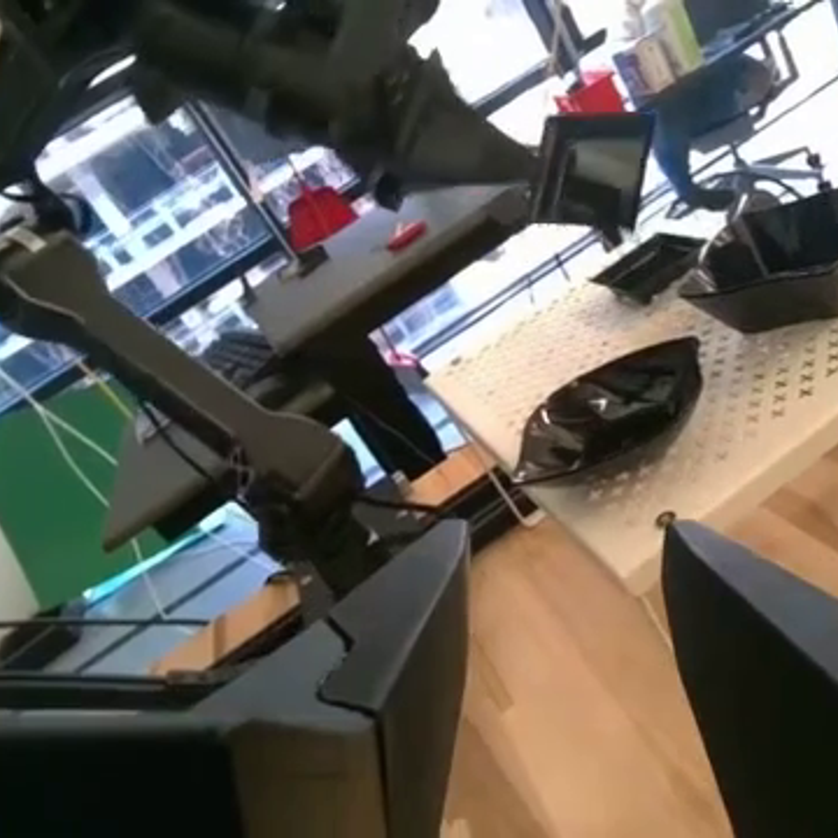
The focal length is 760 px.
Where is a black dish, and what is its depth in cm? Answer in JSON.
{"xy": [618, 410], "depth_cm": 33.8}
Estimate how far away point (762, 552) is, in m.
0.48
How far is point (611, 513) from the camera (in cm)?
32.5
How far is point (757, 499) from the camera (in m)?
0.30
